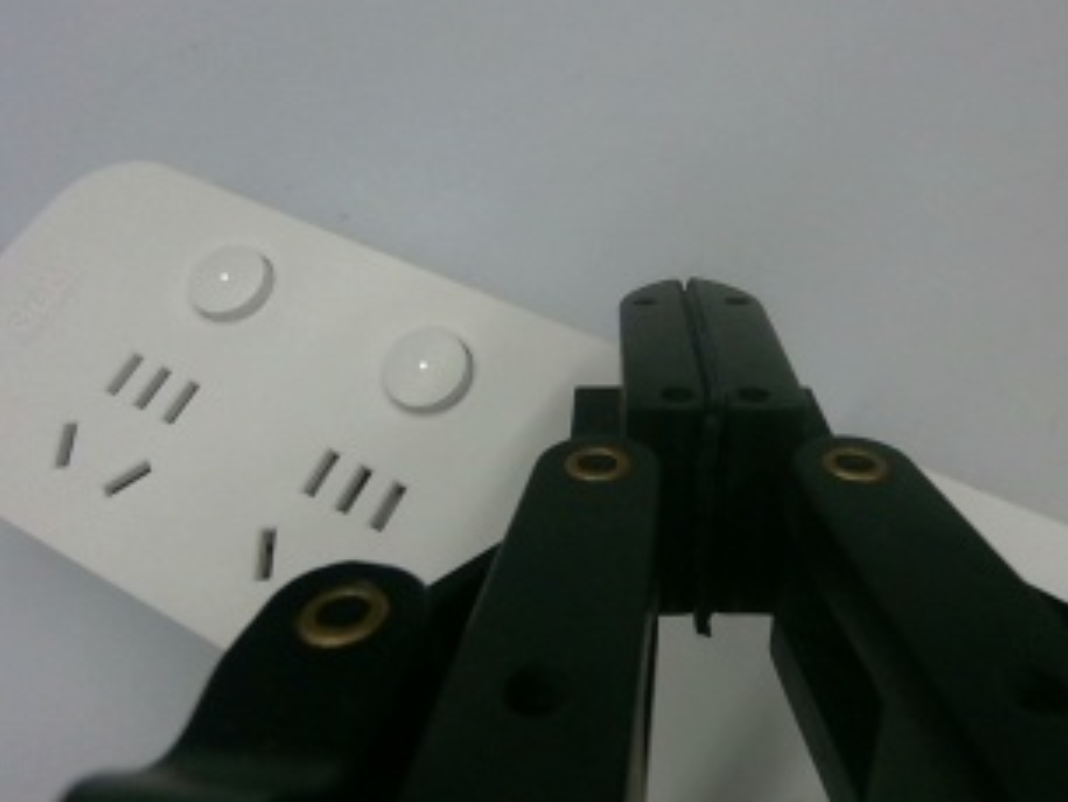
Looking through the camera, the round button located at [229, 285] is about 0.133 m away.
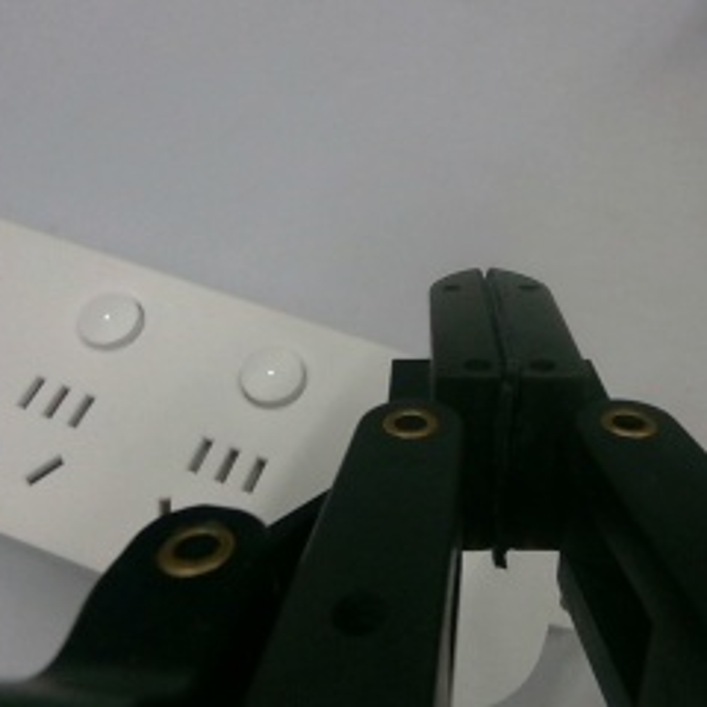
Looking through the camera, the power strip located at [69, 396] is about 0.143 m away.
